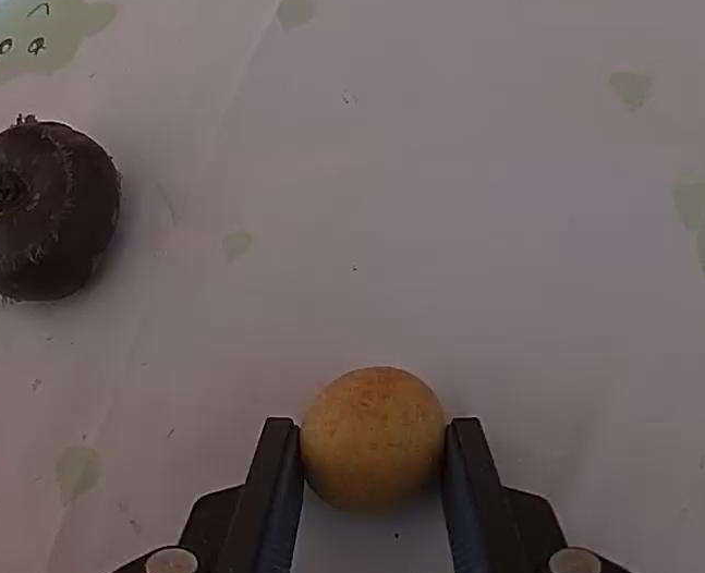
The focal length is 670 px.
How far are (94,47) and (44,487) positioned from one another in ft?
0.42

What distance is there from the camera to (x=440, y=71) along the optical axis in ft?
0.53

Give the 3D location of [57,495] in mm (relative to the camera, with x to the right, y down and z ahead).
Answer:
(-65, 46, 132)

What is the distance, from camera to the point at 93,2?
7.59 inches

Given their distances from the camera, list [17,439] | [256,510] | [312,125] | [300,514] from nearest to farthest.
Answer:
[256,510] < [300,514] < [17,439] < [312,125]

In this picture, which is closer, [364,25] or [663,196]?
[663,196]

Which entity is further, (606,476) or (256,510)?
(606,476)

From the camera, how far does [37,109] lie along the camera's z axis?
0.18 metres

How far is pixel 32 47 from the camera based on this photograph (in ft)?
0.62

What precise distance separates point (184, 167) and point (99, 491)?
80 millimetres

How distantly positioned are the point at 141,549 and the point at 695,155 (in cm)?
15.2

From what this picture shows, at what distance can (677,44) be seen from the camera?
155 millimetres

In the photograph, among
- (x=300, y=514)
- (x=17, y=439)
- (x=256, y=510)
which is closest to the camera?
(x=256, y=510)

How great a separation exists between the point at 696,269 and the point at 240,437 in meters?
0.10

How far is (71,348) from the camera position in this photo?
14.6 cm

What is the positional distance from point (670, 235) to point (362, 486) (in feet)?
0.28

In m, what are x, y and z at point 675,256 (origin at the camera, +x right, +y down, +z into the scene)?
(0.070, -0.006, 0.133)

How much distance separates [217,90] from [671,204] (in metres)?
0.12

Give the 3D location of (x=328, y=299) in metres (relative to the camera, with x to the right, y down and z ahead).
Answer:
(-0.005, 0.003, 0.142)

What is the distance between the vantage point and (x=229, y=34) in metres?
0.18

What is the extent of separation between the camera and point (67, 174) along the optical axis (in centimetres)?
13.9

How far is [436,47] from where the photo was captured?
16.4cm
